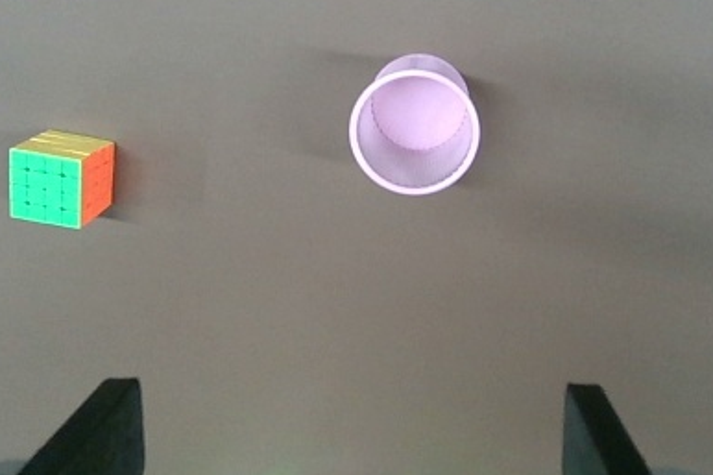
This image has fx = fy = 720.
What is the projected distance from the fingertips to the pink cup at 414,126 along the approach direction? 42.7 cm
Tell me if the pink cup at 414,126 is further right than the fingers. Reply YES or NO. YES
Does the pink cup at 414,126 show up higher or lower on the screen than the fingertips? higher
